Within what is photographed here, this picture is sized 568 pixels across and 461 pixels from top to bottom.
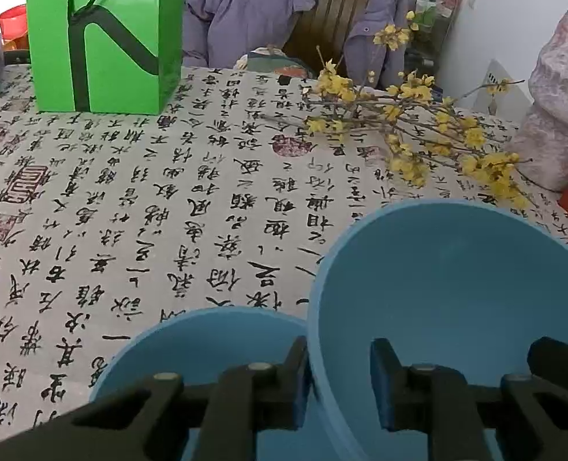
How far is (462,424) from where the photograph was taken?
0.222 feet

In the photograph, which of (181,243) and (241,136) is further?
(241,136)

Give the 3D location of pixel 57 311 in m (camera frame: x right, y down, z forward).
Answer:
(-0.180, 0.061, 0.303)

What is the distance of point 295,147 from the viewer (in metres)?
0.484

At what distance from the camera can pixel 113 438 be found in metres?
0.065

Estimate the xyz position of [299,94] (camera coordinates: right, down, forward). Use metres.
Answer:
(0.018, -0.187, 0.578)

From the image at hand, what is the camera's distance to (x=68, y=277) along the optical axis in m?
0.327

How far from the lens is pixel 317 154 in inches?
18.91

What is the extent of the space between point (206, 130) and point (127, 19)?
164mm

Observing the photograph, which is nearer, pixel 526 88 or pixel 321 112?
pixel 321 112

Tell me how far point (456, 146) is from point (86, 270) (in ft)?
1.532

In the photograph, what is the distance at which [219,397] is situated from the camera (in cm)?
8.4

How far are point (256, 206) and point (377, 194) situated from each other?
12.7 cm

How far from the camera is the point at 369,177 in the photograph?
1.510ft

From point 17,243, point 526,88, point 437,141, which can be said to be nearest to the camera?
point 17,243

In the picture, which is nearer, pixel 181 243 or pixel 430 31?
pixel 181 243

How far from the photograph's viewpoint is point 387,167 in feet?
1.553

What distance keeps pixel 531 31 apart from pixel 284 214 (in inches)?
50.96

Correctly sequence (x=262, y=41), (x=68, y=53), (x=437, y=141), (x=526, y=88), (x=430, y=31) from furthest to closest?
(x=430, y=31) → (x=526, y=88) → (x=262, y=41) → (x=437, y=141) → (x=68, y=53)

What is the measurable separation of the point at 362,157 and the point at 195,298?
26.2 centimetres

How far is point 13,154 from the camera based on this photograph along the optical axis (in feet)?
1.412

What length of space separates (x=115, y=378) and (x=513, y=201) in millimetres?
416

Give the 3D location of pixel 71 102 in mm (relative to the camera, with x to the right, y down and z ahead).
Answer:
(-278, -163, 491)
